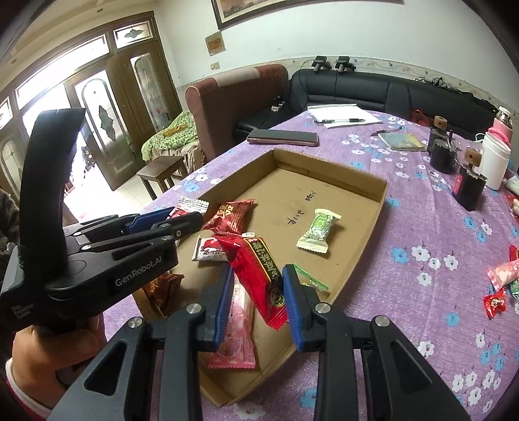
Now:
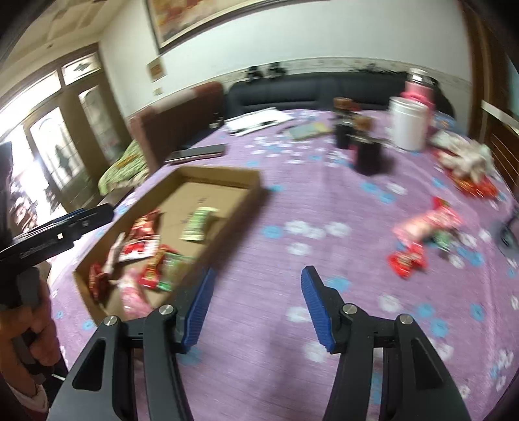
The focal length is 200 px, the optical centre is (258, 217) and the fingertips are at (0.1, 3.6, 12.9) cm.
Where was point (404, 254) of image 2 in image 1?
[495, 298]
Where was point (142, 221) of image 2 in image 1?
[226, 210]
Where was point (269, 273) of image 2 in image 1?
[400, 303]
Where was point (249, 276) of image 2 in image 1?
[382, 305]
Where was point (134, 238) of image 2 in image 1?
[211, 229]
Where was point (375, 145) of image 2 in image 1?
[479, 182]
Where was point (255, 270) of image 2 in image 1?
[387, 299]
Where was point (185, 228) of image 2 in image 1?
[306, 234]
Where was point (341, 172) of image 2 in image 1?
[445, 199]
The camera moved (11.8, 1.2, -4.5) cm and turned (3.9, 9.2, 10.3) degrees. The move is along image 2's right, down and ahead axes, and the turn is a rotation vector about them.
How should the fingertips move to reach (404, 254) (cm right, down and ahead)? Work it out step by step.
In image 1: (495, 298)
Lens distortion: too large to triangulate
Depth by eye ≈ 16.7 cm
Right of the camera ≈ 15.4 cm
Down from the camera ≈ 3.8 cm
Offset = (right, down, depth) - fingertips = (15.4, 3.8, 16.7) - (0.1, 3.6, 12.9) = (15.3, 0.2, 3.8) cm
If I closed now, would that point be between the fingertips? no
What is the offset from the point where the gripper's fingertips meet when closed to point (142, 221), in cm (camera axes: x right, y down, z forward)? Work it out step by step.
In image 1: (226, 210)
Lens distortion: too large to triangulate
Depth by eye ≈ 28.7 cm
Right of the camera ≈ -19.0 cm
Down from the camera ≈ 0.7 cm
Offset = (right, down, depth) - fingertips = (-19.0, 0.7, 28.7) - (0.1, 3.6, 12.9) = (-19.1, -2.9, 15.8) cm
If I closed now, would that point be between the fingertips? no
